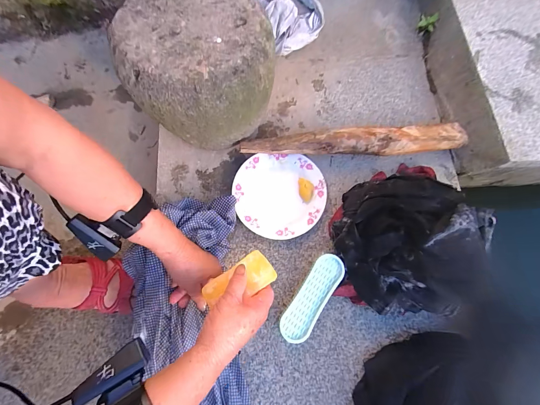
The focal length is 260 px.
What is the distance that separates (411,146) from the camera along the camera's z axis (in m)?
0.497

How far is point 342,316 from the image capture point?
450 millimetres

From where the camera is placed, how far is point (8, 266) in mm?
243

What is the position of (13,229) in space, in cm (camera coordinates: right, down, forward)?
(-22.3, 2.3, 22.6)

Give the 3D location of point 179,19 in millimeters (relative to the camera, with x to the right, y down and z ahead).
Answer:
(-122, -249, 353)

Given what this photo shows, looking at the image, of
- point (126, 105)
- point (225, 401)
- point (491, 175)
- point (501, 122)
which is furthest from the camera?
point (126, 105)

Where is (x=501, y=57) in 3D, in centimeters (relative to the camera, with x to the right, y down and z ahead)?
(47.5, -29.8, 53.2)

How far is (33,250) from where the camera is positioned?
0.913 feet

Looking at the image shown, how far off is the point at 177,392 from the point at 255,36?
1.408 ft

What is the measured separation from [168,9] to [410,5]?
621mm

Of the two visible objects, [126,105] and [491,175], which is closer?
[491,175]

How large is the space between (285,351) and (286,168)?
1.068 ft

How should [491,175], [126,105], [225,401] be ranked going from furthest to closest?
[126,105]
[491,175]
[225,401]

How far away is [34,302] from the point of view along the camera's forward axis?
40.7cm

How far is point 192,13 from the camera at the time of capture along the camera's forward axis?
35.5 centimetres

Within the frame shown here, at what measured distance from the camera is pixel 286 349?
43.4cm

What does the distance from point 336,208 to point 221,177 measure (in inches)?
9.14

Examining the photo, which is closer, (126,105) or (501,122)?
(501,122)

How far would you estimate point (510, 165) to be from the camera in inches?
18.74

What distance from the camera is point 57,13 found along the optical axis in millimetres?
647

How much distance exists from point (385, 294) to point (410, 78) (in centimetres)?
49.4

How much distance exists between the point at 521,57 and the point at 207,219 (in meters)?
0.711
